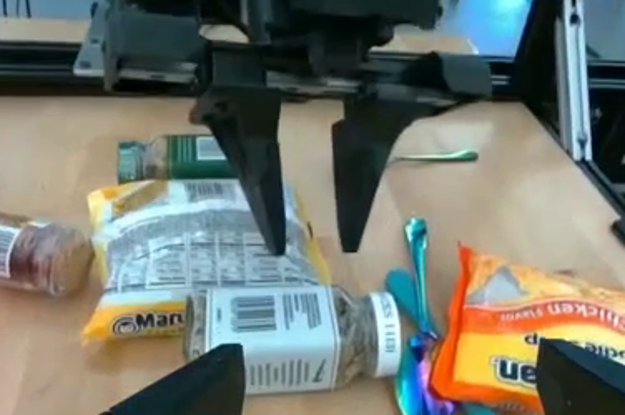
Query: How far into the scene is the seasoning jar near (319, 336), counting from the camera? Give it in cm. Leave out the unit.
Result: 26.1
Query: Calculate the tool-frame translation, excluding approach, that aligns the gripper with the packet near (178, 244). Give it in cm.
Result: 9.7 to the left and 3.5 down
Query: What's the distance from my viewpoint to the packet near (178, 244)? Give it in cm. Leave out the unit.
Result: 29.4
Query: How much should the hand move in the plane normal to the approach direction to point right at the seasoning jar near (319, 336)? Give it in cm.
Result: 1.9 to the left and 6.6 down
